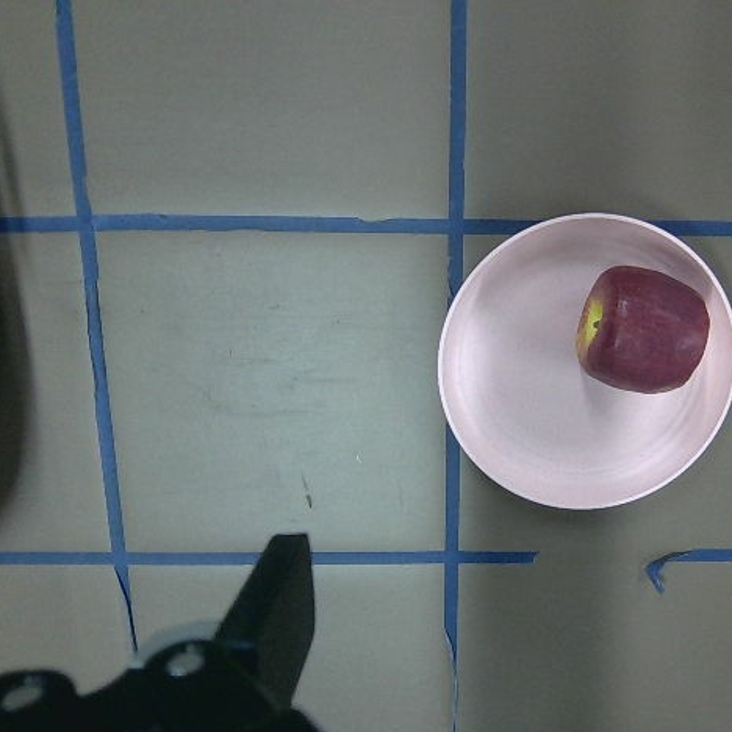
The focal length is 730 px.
Going by the image alone, is the dark red apple on the right or the left of the wide pink plate at <512, 393>?
=> right
Is the gripper opening of 5 cm wide enough to fit around the dark red apple?
=> No
